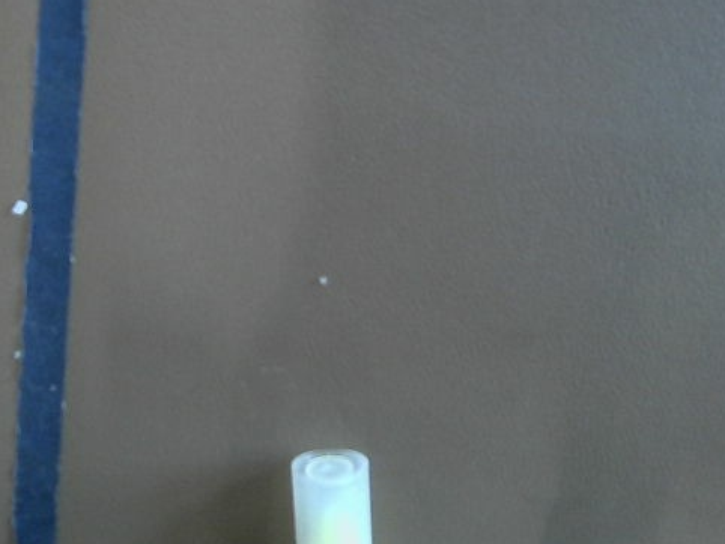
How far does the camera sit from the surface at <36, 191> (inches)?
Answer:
6 inches
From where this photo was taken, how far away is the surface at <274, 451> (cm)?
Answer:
15 centimeters
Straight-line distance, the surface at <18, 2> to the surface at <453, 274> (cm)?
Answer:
10 centimeters
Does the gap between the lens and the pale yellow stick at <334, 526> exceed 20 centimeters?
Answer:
no
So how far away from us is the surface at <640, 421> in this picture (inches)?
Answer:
6 inches
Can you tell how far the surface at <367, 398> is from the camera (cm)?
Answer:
15 centimeters
